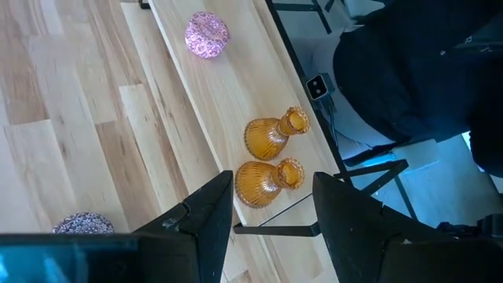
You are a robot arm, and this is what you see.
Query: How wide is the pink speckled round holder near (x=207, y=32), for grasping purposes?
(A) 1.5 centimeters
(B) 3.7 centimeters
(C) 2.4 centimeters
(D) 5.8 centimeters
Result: D
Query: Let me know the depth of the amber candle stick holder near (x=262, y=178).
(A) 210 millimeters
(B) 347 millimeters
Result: B
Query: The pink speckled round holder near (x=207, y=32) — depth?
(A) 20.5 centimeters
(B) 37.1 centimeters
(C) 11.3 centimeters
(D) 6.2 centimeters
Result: B
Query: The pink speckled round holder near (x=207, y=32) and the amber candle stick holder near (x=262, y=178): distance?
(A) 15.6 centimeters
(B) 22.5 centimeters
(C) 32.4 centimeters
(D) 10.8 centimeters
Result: B
